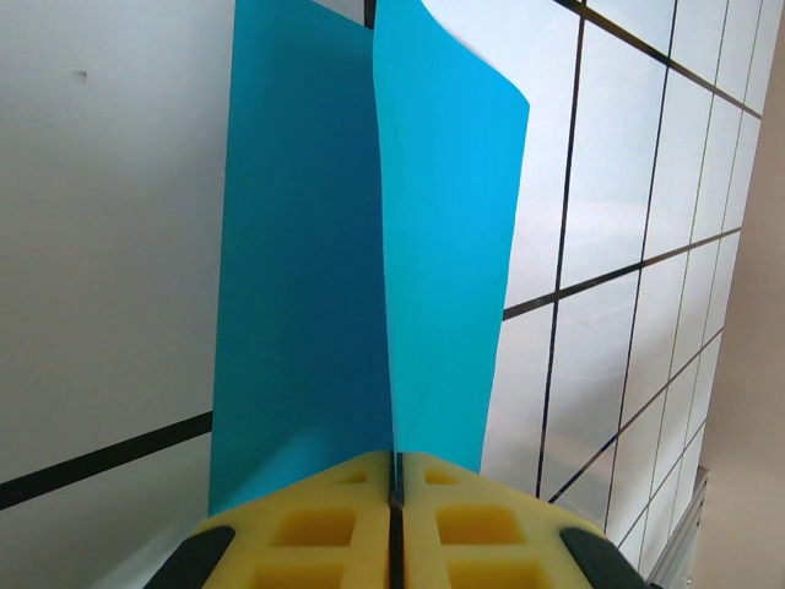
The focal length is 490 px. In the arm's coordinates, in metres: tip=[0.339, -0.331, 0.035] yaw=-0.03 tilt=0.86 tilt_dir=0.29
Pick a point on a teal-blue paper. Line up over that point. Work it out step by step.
Teal-blue paper: pixel (301, 350)
Where the gripper would land: (322, 435)
Offset right in the picture ≈ -0.005 m
Offset up in the picture ≈ 0.021 m
Picture right, in the arm's axes = (cos(yaw), sin(yaw)) = (cos(-0.03), sin(-0.03)) = (1.000, -0.030)
Picture up, in the arm's axes = (-sin(yaw), cos(yaw)) = (0.030, 1.000)
Move = offset right × picture right + offset up × picture up = -0.005 × (1.000, -0.030) + 0.021 × (0.030, 1.000) = (-0.004, 0.021) m
Goal = tip + move = (0.339, -0.331) + (-0.004, 0.021) = (0.335, -0.310) m
Length of the move = √((-0.004)² + 0.021²) = 0.021 m
Lined up already (within 0.02 m)? 0.021 ≥ 0.02, so no
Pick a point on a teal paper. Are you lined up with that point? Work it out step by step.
Teal paper: pixel (450, 115)
Where the gripper would land: (322, 435)
Offset right in the picture ≈ 0.042 m
Offset up in the picture ≈ 0.071 m
Picture right, in the arm's axes = (cos(yaw), sin(yaw)) = (cos(-0.03), sin(-0.03)) = (1.000, -0.030)
Picture up, in the arm's axes = (-sin(yaw), cos(yaw)) = (0.030, 1.000)
Move = offset right × picture right + offset up × picture up = 0.042 × (1.000, -0.030) + 0.071 × (0.030, 1.000) = (0.044, 0.070) m
Goal = tip + move = (0.339, -0.331) + (0.044, 0.070) = (0.383, -0.261) m
Length of the move = √(0.044² + 0.070²) = 0.083 m
Lined up (within 0.02 m)? 0.083 ≥ 0.02, so no
